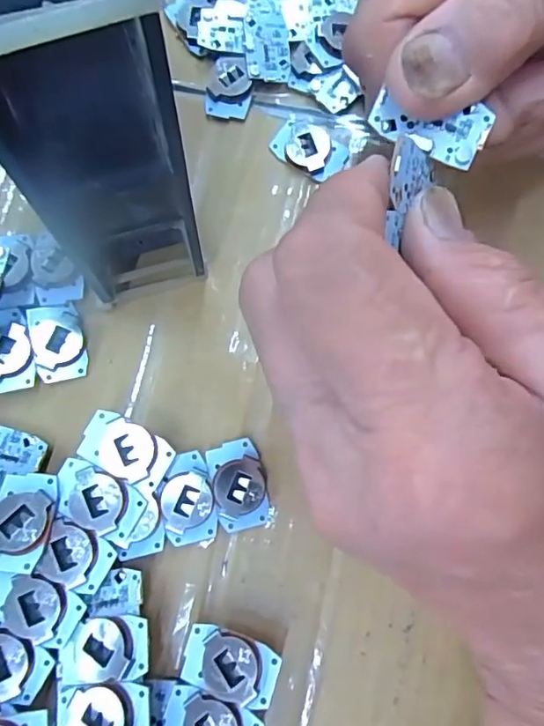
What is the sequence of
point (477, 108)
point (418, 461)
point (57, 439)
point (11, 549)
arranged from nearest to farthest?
point (418, 461)
point (477, 108)
point (11, 549)
point (57, 439)

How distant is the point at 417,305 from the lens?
9.0cm

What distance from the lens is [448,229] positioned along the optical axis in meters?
0.125

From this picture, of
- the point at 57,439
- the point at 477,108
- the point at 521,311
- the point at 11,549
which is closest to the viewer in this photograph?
the point at 521,311

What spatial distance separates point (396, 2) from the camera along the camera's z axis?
5.19 inches

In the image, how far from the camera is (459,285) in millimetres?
116

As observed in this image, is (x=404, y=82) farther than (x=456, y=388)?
Yes

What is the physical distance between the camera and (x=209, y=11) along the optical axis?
0.697ft

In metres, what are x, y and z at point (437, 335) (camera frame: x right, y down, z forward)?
(0.028, -0.005, 0.088)

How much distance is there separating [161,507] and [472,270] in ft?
0.398

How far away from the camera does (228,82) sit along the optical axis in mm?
209

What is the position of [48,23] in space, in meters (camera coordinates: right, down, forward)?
(-0.039, -0.059, 0.091)

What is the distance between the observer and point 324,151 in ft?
0.664

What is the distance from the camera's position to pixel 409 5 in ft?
0.433

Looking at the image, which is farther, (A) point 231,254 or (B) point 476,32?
(A) point 231,254

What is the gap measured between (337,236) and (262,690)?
137 millimetres

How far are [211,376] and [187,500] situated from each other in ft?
0.148

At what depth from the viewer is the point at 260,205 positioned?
205 millimetres

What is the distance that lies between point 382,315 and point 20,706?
0.162 metres

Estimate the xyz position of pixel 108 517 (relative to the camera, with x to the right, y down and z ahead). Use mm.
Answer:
(-52, 49, 166)

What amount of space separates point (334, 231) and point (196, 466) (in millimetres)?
111

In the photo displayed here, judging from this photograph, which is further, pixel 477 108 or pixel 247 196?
pixel 247 196

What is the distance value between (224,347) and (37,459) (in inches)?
3.02
